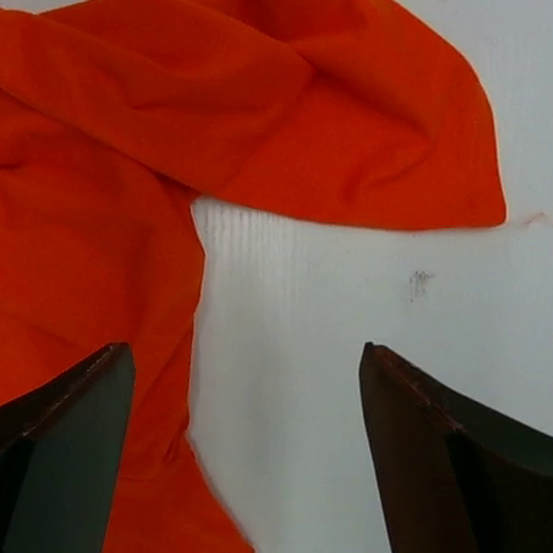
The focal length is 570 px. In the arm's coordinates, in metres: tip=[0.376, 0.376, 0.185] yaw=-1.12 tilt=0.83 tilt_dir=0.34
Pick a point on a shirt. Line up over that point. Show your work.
Shirt: pixel (149, 107)
Spot straight below the gripper: (211, 304)
Error right in the image ≈ -0.032 m
Error up in the image ≈ 0.101 m
Image right, in the arm's axes = (cos(yaw), sin(yaw)) = (cos(-1.12), sin(-1.12)) = (0.436, -0.900)
Image up, in the arm's axes = (-sin(yaw), cos(yaw)) = (0.900, 0.436)
Move = error right × image right + error up × image up = -0.032 × (0.436, -0.900) + 0.101 × (0.900, 0.436) = (0.077, 0.073) m
Goal = tip + move = (0.376, 0.376) + (0.077, 0.073) = (0.453, 0.449) m
Distance to move = √(0.077² + 0.073²) = 0.106 m
Lined up before the move (within 0.02 m)? 0.106 ≥ 0.02, so no
